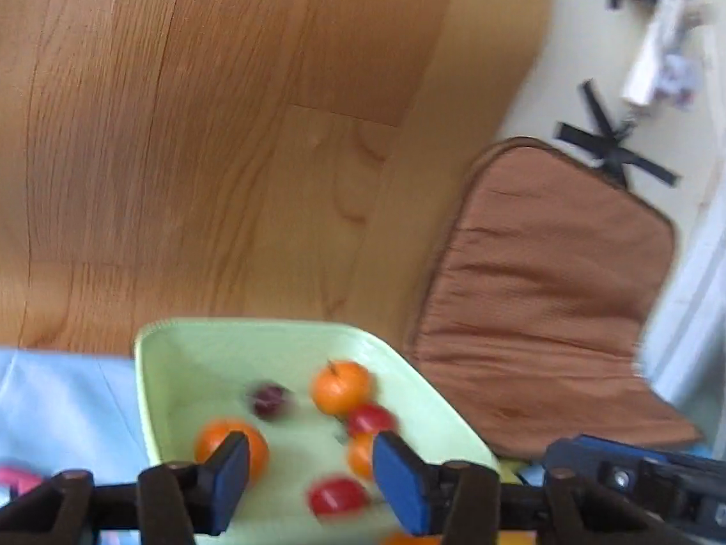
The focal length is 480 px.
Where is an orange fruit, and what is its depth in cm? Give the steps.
Position in the image: (344, 384)
Endpoints: (314, 403), (366, 369)
Size in pixels = sqrt((366 - 314)^2 + (403 - 369)^2) = 62 px
True size ≈ 4.1 cm
Distance = focal length * true size / size in pixels = 480 * 4.1 / 62 = 31.7 cm
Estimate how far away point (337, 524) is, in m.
0.18
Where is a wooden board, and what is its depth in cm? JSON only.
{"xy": [102, 112], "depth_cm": 27.4}
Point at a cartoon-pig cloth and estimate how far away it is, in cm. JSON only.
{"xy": [27, 416], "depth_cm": 24.7}
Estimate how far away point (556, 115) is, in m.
0.37
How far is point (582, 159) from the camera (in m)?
0.40
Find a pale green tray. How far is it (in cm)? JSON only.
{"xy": [198, 370], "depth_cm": 30.6}
